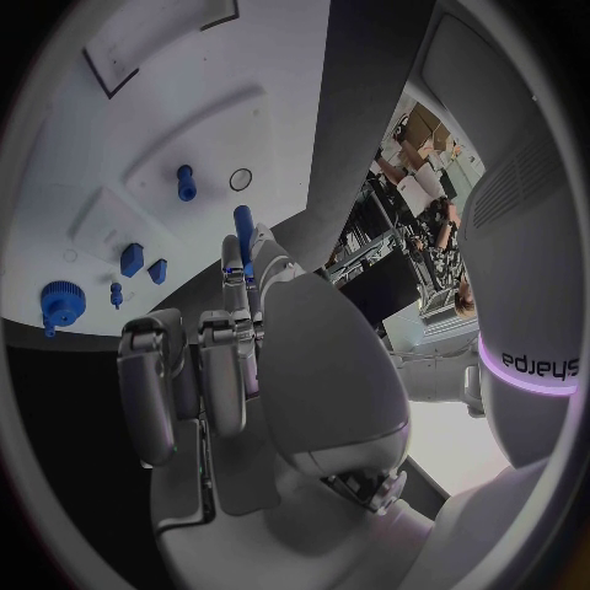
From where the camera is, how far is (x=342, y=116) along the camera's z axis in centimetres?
12.9

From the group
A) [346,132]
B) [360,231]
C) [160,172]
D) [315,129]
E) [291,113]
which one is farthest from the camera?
[360,231]

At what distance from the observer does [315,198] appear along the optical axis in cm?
24.1

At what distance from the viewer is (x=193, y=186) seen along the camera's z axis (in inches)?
3.67

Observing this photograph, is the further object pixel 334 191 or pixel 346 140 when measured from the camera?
pixel 334 191

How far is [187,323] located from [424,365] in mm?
615

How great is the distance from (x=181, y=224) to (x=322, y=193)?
20.1 centimetres

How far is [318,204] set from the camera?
0.262 m

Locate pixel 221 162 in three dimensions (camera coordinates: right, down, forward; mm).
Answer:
(-55, -84, 110)

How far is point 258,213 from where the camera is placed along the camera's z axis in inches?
7.60

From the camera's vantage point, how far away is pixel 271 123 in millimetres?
105

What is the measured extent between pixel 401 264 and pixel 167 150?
134.8 cm

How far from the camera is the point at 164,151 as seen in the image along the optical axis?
75 millimetres

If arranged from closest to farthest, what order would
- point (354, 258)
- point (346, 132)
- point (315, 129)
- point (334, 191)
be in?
1. point (315, 129)
2. point (346, 132)
3. point (334, 191)
4. point (354, 258)

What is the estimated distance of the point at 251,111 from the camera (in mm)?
88

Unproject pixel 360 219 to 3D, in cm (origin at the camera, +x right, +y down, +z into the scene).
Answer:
(63.1, -54.2, 135.1)

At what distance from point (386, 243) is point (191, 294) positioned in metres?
1.376

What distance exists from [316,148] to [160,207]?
16.3cm

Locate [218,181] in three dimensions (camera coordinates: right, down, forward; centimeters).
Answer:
(-6.2, -7.8, 12.2)

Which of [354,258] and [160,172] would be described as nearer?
[160,172]

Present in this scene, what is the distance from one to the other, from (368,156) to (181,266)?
29.9 cm

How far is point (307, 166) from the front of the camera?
0.170m
